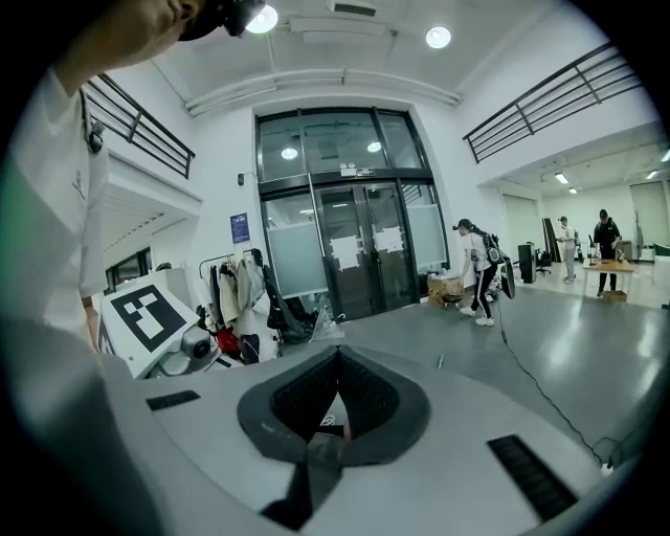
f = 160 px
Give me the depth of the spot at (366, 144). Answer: 2.78 meters
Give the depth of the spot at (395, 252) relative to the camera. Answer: 2.90 meters
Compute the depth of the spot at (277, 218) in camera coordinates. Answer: 2.63 meters
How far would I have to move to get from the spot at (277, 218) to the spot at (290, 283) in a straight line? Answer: 1.17 meters
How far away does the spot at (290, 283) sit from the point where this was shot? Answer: 2.72 meters
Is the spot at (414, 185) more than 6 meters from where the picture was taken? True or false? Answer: false
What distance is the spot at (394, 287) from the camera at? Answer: 2.95 meters
